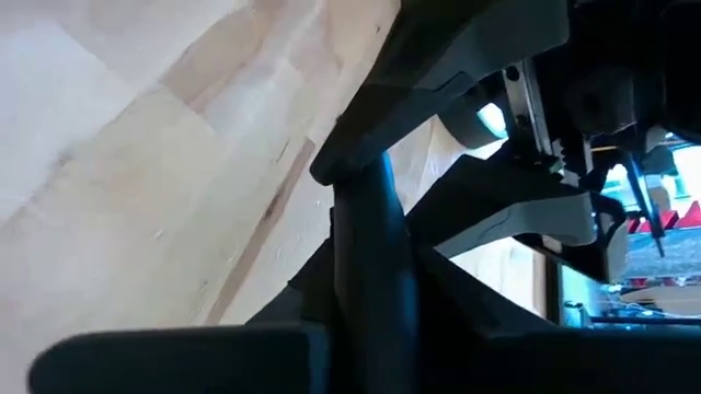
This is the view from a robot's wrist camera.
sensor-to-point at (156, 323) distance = 15.7 centimetres
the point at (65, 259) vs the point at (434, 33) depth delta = 3.8 centimetres
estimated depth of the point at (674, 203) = 256.7 centimetres
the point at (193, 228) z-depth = 17.9 centimetres
